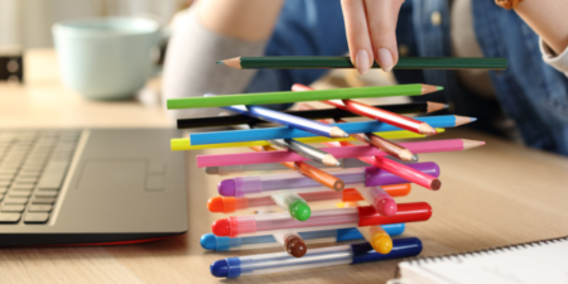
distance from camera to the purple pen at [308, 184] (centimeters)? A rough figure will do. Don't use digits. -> Forty-six centimetres.
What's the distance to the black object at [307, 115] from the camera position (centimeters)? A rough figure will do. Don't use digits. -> Forty-six centimetres.
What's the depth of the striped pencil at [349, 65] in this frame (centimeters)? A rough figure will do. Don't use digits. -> Forty-five centimetres.
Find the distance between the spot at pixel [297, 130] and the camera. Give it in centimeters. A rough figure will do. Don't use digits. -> Forty-four centimetres.
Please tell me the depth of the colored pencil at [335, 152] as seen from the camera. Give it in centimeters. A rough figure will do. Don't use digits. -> Forty-five centimetres.
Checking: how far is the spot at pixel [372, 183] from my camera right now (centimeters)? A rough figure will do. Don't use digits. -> Forty-six centimetres.
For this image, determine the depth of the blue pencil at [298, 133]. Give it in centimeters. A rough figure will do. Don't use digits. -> Forty-four centimetres.
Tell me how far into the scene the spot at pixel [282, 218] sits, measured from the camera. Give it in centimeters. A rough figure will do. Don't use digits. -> Forty-six centimetres.
